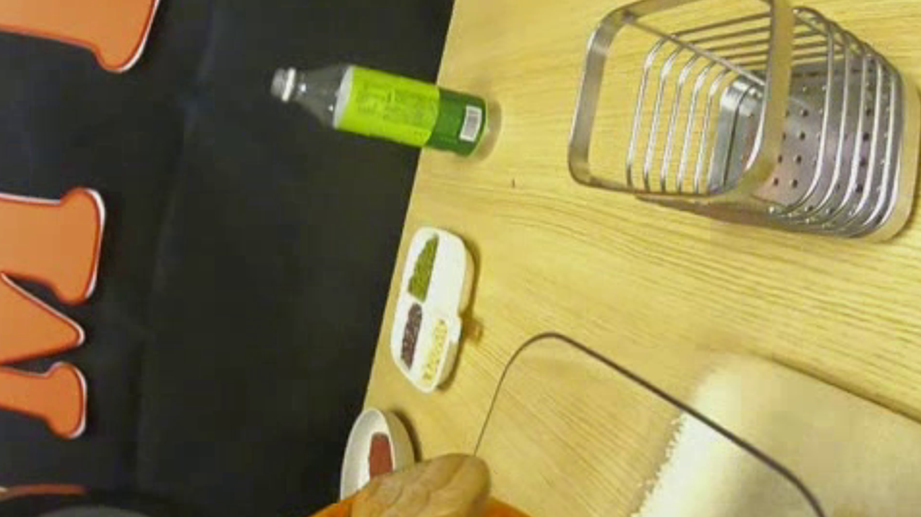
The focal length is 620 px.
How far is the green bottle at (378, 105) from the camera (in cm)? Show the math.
Physical size ≈ 19.6 cm
Opposite edges: (273, 79), (483, 132)
Size in the image = sqrt((483 - 273)^2 + (132 - 79)^2) = 217 px
Depth = focal length * physical size / size in the image = 620 * 19.6 / 217 = 56.0 cm
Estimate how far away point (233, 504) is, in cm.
83.8
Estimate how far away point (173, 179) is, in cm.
73.6
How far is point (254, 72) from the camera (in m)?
0.745
